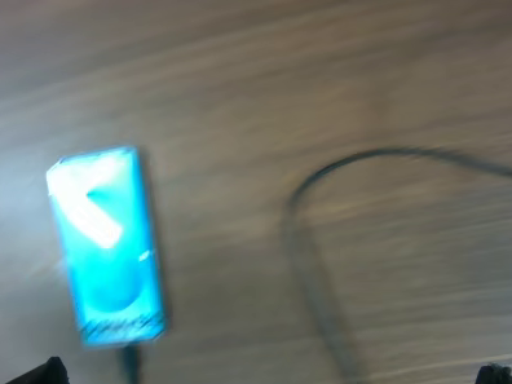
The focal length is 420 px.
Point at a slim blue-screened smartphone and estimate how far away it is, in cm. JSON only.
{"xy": [97, 185], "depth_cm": 32.1}
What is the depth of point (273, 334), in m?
0.32
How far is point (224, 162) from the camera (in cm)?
31.7
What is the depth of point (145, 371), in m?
0.33
